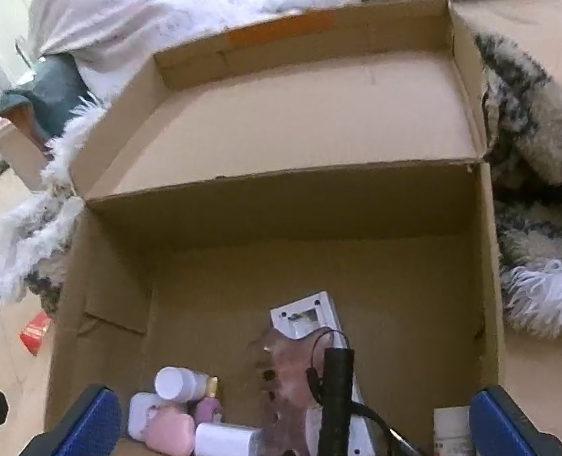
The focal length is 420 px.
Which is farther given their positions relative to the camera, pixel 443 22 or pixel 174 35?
pixel 174 35

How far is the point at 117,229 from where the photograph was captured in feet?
1.088

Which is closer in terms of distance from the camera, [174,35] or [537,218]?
[537,218]

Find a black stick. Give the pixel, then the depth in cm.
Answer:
[335, 411], 23.7 cm

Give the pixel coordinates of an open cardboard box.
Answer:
(288, 207)

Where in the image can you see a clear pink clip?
[285,377]

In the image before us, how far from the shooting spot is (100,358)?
29.7 centimetres

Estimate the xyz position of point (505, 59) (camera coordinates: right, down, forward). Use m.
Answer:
(0.179, -0.142, 0.286)

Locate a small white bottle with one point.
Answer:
(453, 442)

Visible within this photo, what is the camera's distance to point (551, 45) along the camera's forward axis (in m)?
0.584

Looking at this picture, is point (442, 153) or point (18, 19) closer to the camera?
point (442, 153)

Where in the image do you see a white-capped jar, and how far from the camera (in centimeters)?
(176, 383), 27.6 centimeters

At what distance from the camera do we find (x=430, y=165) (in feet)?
0.709

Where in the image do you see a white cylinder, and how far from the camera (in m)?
(227, 444), 0.248 m

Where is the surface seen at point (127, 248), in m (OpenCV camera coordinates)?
(-0.132, 0.016, 0.344)

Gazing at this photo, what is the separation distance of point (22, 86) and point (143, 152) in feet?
1.274

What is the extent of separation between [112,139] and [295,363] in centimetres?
24.0

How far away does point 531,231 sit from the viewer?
283 mm

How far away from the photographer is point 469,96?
9.74 inches

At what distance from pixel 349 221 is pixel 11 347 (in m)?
1.338

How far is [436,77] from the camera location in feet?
0.925

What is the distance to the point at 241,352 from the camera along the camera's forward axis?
0.314 m

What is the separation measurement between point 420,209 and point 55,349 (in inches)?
10.55
